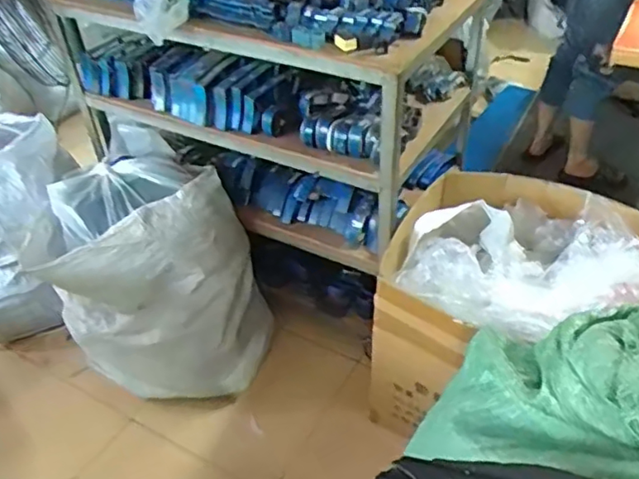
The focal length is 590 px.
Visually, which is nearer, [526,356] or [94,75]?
[526,356]

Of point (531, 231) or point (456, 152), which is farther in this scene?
point (456, 152)

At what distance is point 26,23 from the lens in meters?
1.589

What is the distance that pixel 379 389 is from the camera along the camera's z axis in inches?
64.60

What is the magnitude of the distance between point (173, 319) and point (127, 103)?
60.8 cm

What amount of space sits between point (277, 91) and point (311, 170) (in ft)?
0.899

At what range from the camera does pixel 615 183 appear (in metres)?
2.249

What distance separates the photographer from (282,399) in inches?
81.03

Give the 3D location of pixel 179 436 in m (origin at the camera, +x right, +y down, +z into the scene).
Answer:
(-0.386, 0.545, 1.666)

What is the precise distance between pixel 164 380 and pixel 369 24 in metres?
1.098

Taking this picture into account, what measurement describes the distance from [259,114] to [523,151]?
1448 millimetres

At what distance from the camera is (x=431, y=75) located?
5.931 ft

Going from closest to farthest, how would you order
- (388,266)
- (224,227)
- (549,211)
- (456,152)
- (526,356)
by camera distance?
1. (526,356)
2. (388,266)
3. (549,211)
4. (224,227)
5. (456,152)

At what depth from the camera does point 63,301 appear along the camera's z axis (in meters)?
1.798

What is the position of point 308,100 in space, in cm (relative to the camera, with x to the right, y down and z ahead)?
(-2.8, -37.4, 159.1)

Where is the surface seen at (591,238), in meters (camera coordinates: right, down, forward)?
(0.633, -0.002, 1.347)

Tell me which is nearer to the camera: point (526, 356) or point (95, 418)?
point (526, 356)

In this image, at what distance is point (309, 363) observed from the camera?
1.999m

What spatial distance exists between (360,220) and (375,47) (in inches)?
20.86

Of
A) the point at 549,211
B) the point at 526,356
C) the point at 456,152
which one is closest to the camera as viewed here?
the point at 526,356

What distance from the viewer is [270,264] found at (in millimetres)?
1930

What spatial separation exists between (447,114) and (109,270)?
1.013 meters

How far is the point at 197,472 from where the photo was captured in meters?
1.612
